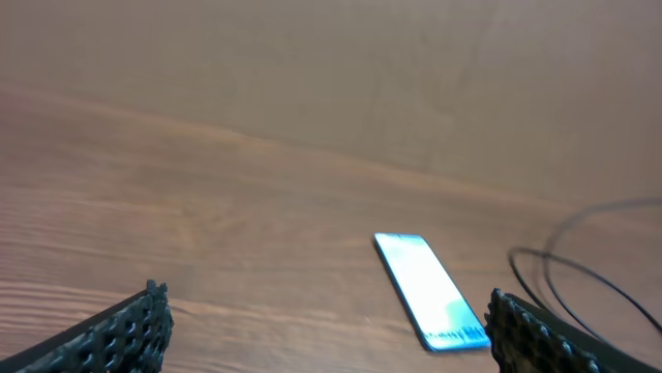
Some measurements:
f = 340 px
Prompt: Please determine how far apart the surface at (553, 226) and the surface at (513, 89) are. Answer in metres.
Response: ~0.264 m.

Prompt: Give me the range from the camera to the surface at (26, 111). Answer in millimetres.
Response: ~455 mm.

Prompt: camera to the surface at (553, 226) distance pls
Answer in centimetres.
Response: ~61.9 cm.

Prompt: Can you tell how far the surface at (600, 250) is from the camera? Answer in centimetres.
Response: ~58.3 cm.

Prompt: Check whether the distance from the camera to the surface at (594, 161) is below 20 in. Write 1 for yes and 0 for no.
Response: 0

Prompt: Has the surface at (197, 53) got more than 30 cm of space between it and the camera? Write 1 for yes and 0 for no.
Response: 1

